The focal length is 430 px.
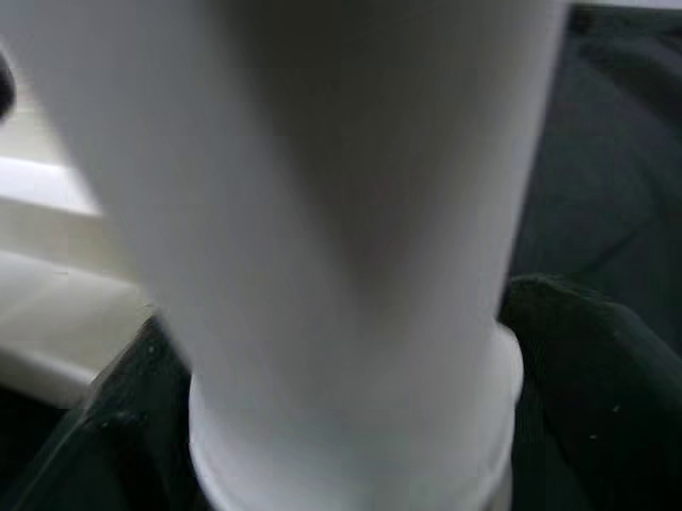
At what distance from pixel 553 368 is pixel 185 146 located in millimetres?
61

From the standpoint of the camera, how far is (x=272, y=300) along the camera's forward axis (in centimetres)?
4.9

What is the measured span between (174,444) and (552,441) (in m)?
0.059

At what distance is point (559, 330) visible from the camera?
6.7cm

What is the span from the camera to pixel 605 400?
0.198ft

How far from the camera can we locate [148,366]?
6.4 cm

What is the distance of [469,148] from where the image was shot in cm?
4.5

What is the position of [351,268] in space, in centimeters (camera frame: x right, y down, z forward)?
(0.1, 0.2, 4.7)

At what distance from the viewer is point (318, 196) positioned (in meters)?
0.042

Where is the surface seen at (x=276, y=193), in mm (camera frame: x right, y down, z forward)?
(-7, -6, 43)

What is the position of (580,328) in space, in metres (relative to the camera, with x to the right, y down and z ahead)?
(0.036, 0.012, 0.066)

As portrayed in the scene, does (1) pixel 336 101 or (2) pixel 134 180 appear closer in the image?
(1) pixel 336 101

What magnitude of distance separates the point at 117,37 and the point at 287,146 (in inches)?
1.20

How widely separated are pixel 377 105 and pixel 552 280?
0.052 metres

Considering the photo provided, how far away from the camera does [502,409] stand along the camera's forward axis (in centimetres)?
6.8

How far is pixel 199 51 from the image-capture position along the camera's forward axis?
0.042m

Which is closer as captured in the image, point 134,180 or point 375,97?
point 375,97

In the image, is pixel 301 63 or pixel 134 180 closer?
pixel 301 63

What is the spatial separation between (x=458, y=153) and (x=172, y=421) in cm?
5.4

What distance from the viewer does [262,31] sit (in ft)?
0.122
